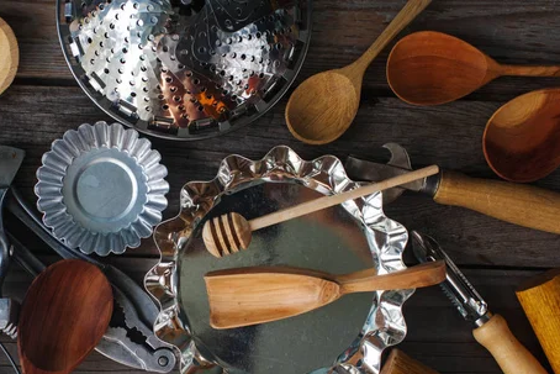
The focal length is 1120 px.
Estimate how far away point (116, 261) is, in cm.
77.6
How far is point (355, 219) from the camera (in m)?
0.767
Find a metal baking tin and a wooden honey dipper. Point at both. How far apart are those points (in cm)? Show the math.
Metal baking tin: at (294, 242), depth ≈ 76.6 cm
Wooden honey dipper: at (242, 230), depth ≈ 72.0 cm
Offset in the image plane ≈ 3.7 cm
Depth offset = 76.6 − 72.0 = 4.6 cm
Straight-line distance = √(offset in the image plane² + depth offset²) = √(3.7² + 4.6²) = 5.9 cm
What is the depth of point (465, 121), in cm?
78.5
